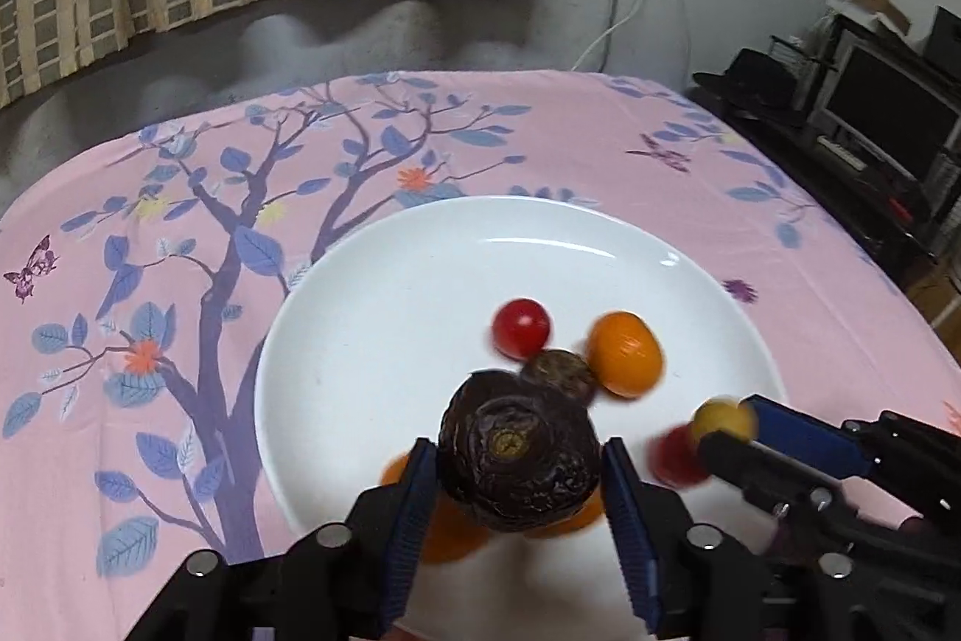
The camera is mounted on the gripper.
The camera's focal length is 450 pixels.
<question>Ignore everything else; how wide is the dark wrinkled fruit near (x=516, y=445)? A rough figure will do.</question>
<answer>Roughly 43 mm.</answer>
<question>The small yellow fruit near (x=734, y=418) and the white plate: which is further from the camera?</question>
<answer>The white plate is the farther one.</answer>
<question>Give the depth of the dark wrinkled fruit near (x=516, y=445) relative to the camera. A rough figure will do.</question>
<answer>About 111 mm.</answer>
